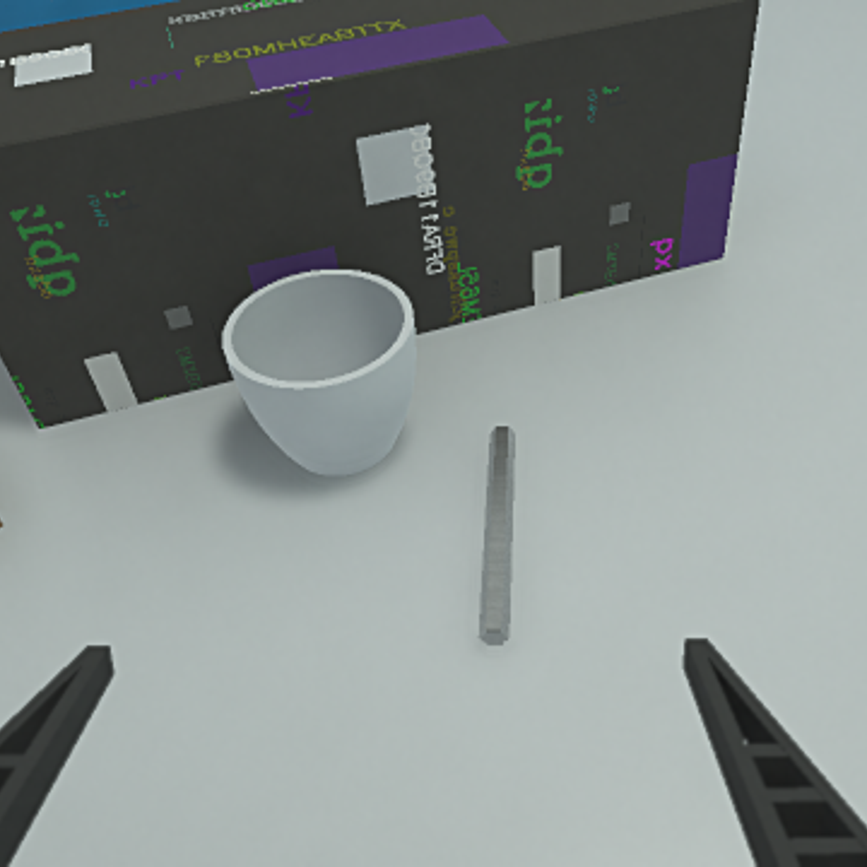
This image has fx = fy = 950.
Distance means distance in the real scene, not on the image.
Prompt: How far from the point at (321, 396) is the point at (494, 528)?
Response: 0.061 m

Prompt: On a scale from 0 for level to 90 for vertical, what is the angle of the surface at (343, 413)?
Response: 85°

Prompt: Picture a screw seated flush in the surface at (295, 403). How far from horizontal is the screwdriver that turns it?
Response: 3°

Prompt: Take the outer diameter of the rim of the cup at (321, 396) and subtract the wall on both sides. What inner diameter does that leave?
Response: 0.051 m

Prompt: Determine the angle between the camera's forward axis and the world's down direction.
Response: 46°

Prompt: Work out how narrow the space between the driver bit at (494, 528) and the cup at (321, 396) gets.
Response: 0.027 m

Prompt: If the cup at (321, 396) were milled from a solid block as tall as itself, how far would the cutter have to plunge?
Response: 0.043 m

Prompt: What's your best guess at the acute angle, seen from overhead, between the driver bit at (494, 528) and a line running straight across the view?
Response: 85°

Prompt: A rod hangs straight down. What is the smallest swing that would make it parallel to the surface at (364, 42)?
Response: 90°

